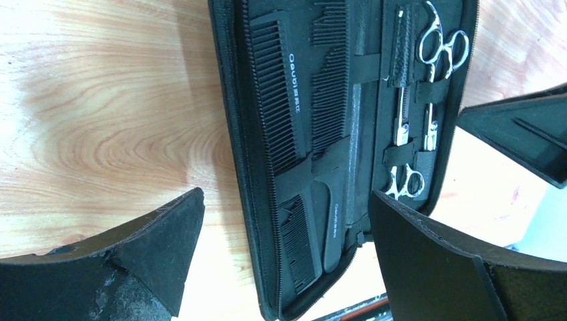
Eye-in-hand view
The horizontal offset in the image from the tool tip to the black zip case @ (319, 61) is 0.7 in to the right.
The along-axis distance from the fingertips to the black zip case @ (319, 61) works out to 2.5 in.
